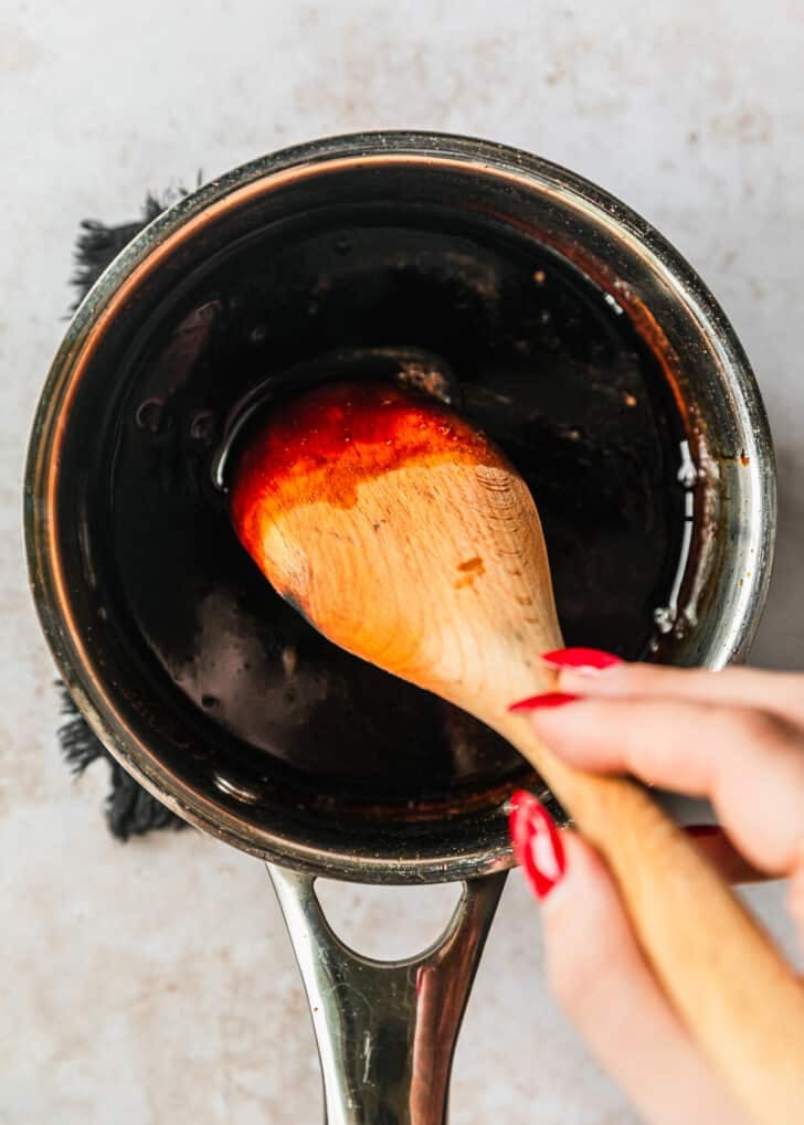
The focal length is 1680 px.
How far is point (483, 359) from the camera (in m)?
0.35
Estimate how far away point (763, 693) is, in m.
0.25
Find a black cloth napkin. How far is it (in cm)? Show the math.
Position in the image: (75, 729)
Edge pixels: (103, 225), (116, 837)
Span in the image = √((116 − 103)² + (837 − 225)²) = 612 px
Physical span ≈ 14.0 cm
Distance from the camera = focal length × physical span ÷ span in the image = 1680 × 14.0 ÷ 612 = 38.4 cm
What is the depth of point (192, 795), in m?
0.31
